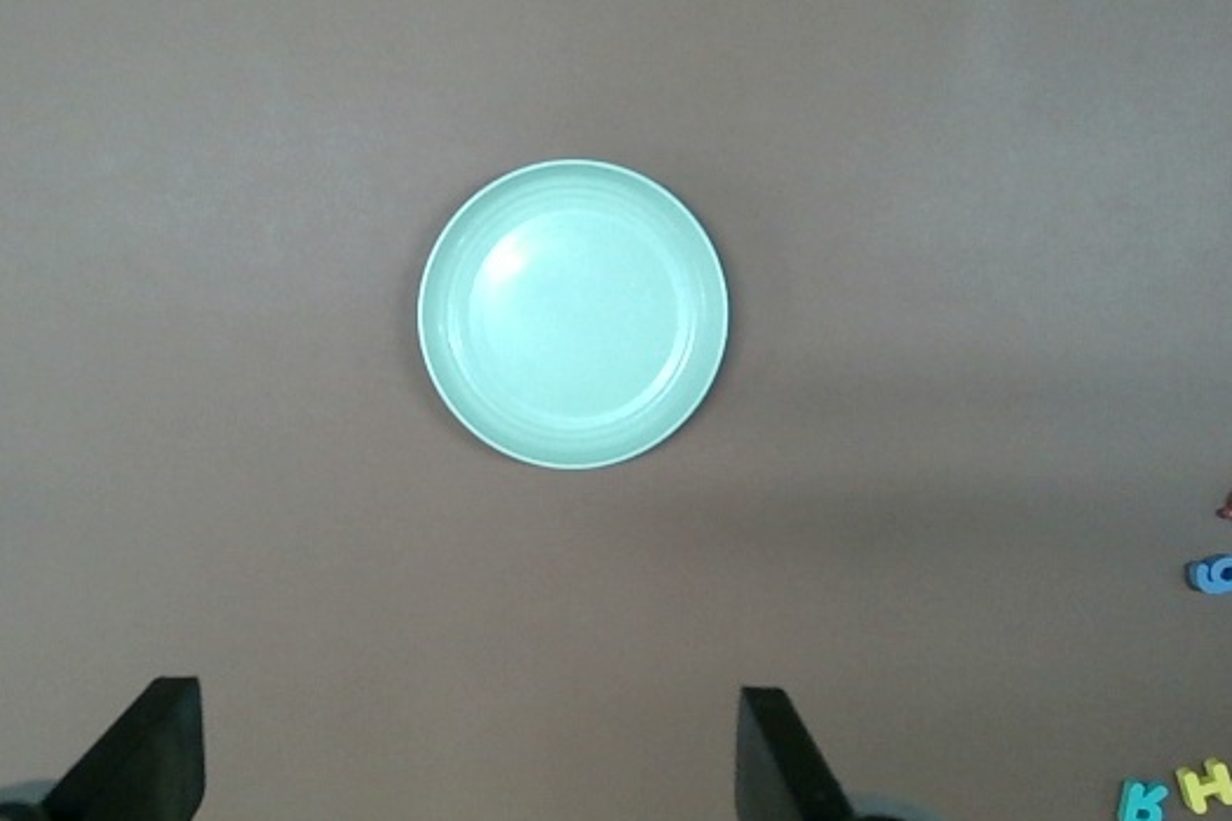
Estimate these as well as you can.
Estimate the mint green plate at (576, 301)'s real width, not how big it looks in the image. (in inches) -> Something like 7.8 inches.
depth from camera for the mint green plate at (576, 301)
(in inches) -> The depth is 23.9 inches.
